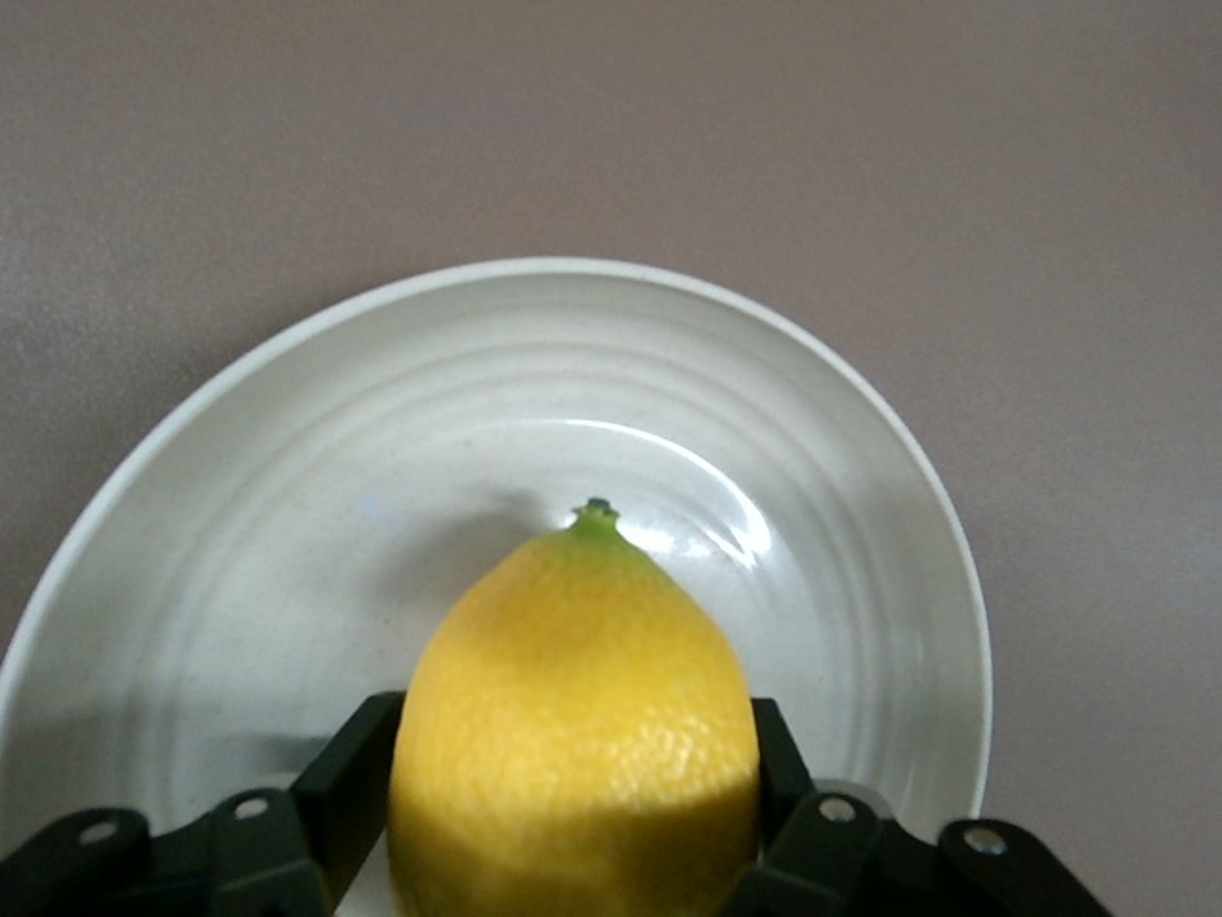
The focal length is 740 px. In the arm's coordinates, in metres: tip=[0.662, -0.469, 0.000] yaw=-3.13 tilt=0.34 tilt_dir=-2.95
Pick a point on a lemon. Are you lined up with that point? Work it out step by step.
Lemon: at (575, 774)
Going straight down, the gripper lands at: (570, 746)
Gap right in the image ≈ -0.015 m
Gap up in the image ≈ 0.020 m, after correcting for the viewing angle (in raw pixels, the point is below the landing spot)
Image right, in the arm's axes = (cos(yaw), sin(yaw)) = (cos(-3.13), sin(-3.13)) = (-1.000, -0.012)
Image up, in the arm's axes = (-sin(yaw), cos(yaw)) = (0.012, -1.000)
Move = gap right * image right + gap up * image up = -0.015 * (-1.000, -0.012) + 0.020 * (0.012, -1.000) = (0.015, -0.020) m
Target = tip + move = (0.662, -0.469) + (0.015, -0.020) = (0.677, -0.489) m
Length of the move = sqrt(0.015^2 + (-0.020)^2) = 0.025 m
Lined up (within 0.02 m)? 0.025 >= 0.02, so no
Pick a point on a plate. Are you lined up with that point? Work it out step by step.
Plate: at (256, 577)
Going straight down, the gripper lands at: (570, 746)
Gap right in the image ≈ -0.060 m
Gap up in the image ≈ 0.044 m
Image right, in the arm's axes = (cos(yaw), sin(yaw)) = (cos(-3.13), sin(-3.13)) = (-1.000, -0.012)
Image up, in the arm's axes = (-sin(yaw), cos(yaw)) = (0.012, -1.000)
Move = gap right * image right + gap up * image up = -0.060 * (-1.000, -0.012) + 0.044 * (0.012, -1.000) = (0.061, -0.043) m
Target = tip + move = (0.662, -0.469) + (0.061, -0.043) = (0.723, -0.512) m
Length of the move = sqrt(0.061^2 + (-0.043)^2) = 0.075 m
Lined up (within 0.02 m)? 0.075 >= 0.02, so no
